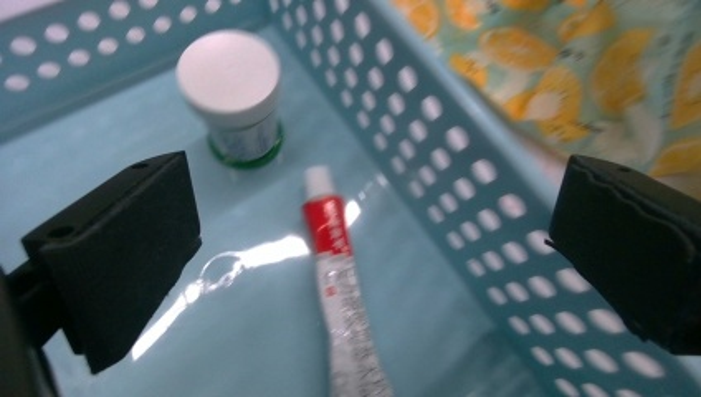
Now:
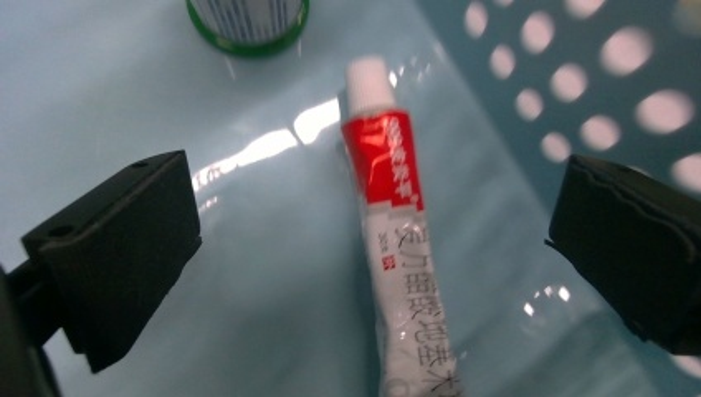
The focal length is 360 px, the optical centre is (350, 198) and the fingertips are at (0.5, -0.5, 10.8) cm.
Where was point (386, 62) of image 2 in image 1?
[330, 169]
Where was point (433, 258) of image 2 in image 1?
[362, 290]
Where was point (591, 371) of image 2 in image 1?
[492, 375]
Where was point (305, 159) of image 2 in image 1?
[279, 232]
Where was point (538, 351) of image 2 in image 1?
[449, 361]
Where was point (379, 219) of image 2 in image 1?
[323, 263]
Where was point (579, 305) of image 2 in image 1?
[477, 327]
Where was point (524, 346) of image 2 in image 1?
[439, 358]
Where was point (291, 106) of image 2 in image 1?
[271, 199]
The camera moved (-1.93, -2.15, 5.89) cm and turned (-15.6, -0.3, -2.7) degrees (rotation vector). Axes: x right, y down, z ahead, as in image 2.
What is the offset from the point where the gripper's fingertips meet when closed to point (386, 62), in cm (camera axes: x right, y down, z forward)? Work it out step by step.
Same point in image 1: (330, 169)
Lens distortion: small
Without the rotation = (330, 169) rotated by (15.6, 0.3, 2.7) degrees = (335, 65)
Shift in x = 335 - 386 = -51 px
Pixels from centre = 335 - 350 = -15 px
Depth = (focal length · move right - pixels from centre · move ahead) / shift = (360 · (-1.93) - (-15) · 5.89) / (-51) = (-694.8 - (-88.35)) / (-51) = -606.45 / (-51) = 11.9 cm
Right of the camera = (x - centre x) · depth / focal length = (386 - 350) · 11.9 / 360 = 1.2 cm
Down from the camera = (y - centre y) · depth / focal length = (62 - 198) · 11.9 / 360 = -4.5 cm
From the fingertips = (right, down, depth) - fingertips = (1.2, -4.5, 11.9) - (0.5, -0.5, 10.8) = (0.7, -4.0, 1.1) cm
Would the fingertips close on that exact spot? no
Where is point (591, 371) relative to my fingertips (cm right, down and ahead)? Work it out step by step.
Same point in image 1: (492, 375)
Lens distortion: small
Without the rotation = (492, 375) rotated by (15.6, 0.3, 2.7) degrees = (476, 271)
Shift in x = 476 - 591 = -115 px
Pixels from centre = 476 - 350 = 126 px
Depth = (focal length · move right - pixels from centre · move ahead) / shift = (360 · (-1.93) - 126 · 5.89) / (-115) = (-694.8 - 742.14) / (-115) = -1436.94 / (-115) = 12.5 cm
Right of the camera ≈ 8.5 cm
Down from the camera ≈ 6.1 cm
From the fingertips = (right, down, depth) - fingertips = (8.5, 6.1, 12.5) - (0.5, -0.5, 10.8) = (8.0, 6.6, 1.7) cm
Would the fingertips close on that exact spot? no
